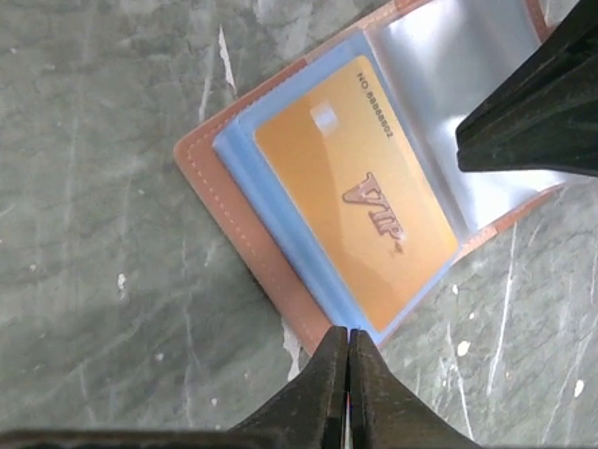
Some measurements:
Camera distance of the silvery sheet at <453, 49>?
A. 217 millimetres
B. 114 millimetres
A

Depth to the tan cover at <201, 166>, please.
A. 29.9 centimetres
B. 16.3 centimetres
B

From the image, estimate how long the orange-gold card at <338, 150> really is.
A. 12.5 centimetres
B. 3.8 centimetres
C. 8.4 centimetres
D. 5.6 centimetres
C

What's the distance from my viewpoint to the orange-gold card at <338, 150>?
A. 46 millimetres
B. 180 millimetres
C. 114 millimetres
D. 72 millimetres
B

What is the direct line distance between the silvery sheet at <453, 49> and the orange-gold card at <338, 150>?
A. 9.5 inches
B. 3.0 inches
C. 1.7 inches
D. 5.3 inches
B

